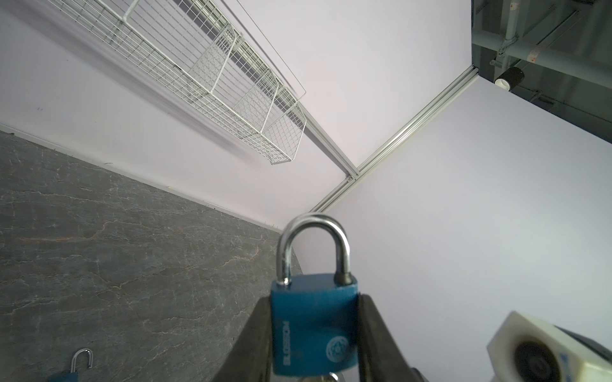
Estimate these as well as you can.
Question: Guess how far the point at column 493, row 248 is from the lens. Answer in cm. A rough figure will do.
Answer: Approximately 61 cm.

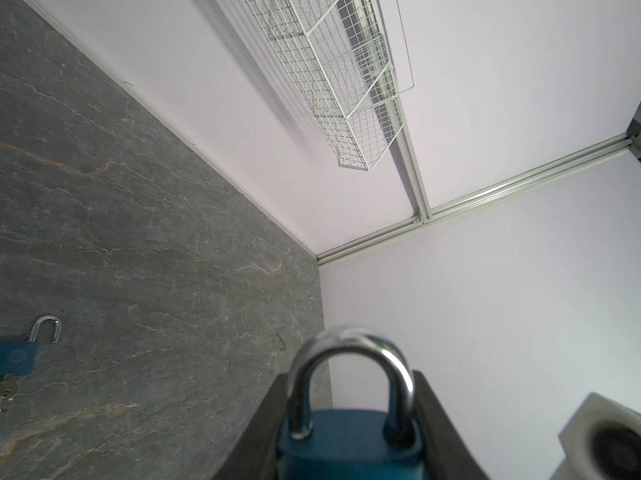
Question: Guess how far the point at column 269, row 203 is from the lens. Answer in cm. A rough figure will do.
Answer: Approximately 72 cm.

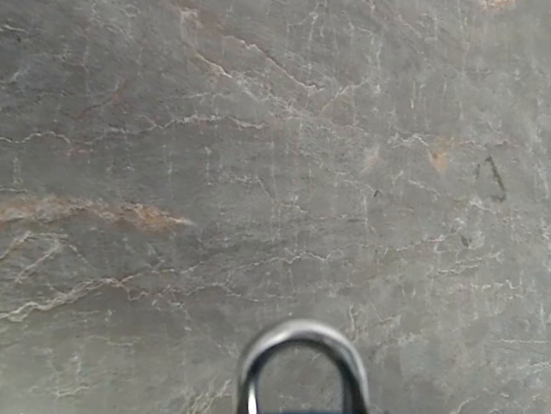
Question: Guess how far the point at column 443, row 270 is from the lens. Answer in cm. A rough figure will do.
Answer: Approximately 44 cm.

